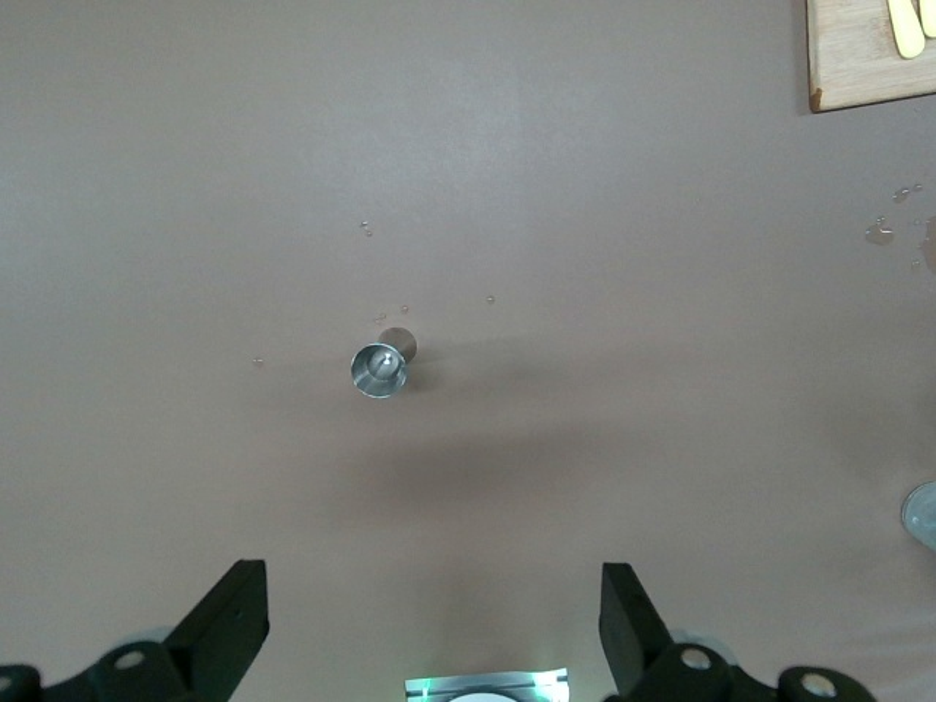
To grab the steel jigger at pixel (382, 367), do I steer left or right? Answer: left
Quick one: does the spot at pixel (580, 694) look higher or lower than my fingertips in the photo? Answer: lower
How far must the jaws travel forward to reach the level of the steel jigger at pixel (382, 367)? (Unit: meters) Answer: ~0.336 m
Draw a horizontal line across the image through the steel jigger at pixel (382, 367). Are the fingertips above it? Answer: no
